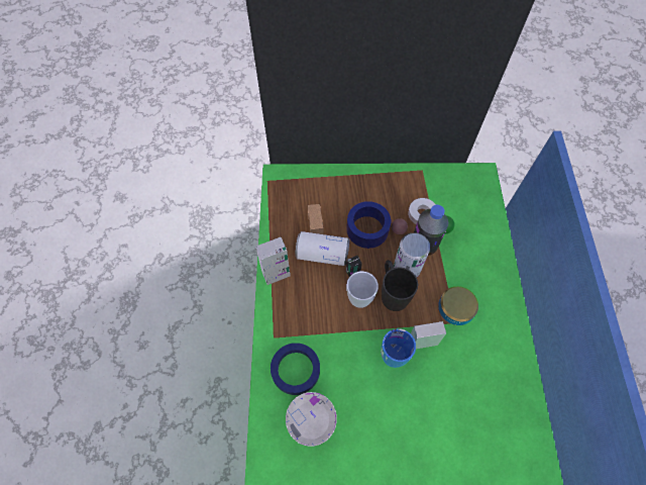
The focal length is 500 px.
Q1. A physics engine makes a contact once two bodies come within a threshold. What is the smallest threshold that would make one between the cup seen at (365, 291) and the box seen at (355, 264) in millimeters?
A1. 17

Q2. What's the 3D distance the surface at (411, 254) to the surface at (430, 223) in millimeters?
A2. 88

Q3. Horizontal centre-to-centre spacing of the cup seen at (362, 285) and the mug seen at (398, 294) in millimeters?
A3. 81

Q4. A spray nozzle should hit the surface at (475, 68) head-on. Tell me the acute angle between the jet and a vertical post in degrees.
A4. 90

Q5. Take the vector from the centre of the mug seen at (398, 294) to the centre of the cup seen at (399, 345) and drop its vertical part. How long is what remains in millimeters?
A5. 135

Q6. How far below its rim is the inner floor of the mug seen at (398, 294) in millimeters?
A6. 85

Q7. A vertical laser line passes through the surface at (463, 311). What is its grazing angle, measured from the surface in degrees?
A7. 90

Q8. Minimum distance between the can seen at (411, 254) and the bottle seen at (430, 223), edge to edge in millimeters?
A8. 17

